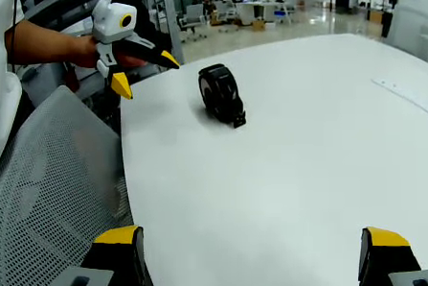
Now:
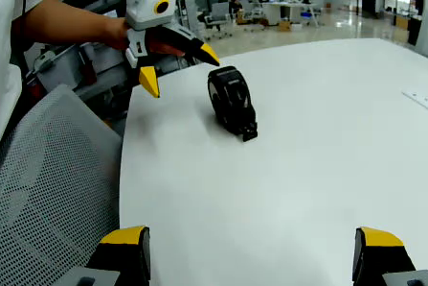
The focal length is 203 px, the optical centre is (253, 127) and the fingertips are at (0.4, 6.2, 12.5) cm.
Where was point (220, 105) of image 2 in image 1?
[212, 97]
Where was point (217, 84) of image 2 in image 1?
[209, 80]
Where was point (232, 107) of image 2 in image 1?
[223, 98]
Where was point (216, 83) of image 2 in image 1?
[208, 79]
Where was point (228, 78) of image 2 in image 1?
[218, 73]
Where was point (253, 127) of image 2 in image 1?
[241, 115]
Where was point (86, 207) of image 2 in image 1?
[93, 202]
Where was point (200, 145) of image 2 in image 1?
[193, 135]
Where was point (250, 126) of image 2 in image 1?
[239, 114]
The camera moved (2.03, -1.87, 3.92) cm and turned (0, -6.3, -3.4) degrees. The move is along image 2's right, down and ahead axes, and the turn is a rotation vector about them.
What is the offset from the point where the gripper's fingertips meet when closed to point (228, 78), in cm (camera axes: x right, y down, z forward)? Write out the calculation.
In image 1: (218, 73)
Lens distortion: small
Corrected for the turn = (218, 73) rotated by (0, 6.3, 3.4) degrees = (244, 72)
Disparity in x = 244 - 228 = 16 px
Pixels from centre = 244 - 253 = -9 px
Depth = (focal length * move right - pixels from centre * move ahead) / disparity = (203 * 2.03 - (-9) * 3.92) / 16 = (412.09 - (-35.28)) / 16 = 447.37 / 16 = 28.0 cm
Right of the camera ~ -3.5 cm
Down from the camera ~ -7.0 cm
Offset = (right, down, depth) - fingertips = (-3.5, -7.0, 28.0) - (0.4, 6.2, 12.5) = (-3.9, -13.2, 15.5) cm
Between the fingers? no
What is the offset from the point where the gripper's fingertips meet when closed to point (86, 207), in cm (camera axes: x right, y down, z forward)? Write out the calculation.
In image 1: (93, 202)
Lens distortion: too large to triangulate
Depth ~ 18.3 cm
Right of the camera ~ -21.7 cm
Down from the camera ~ 10.4 cm
Offset = (right, down, depth) - fingertips = (-21.7, 10.4, 18.3) - (0.4, 6.2, 12.5) = (-22.1, 4.2, 5.8) cm
Between the fingers? no
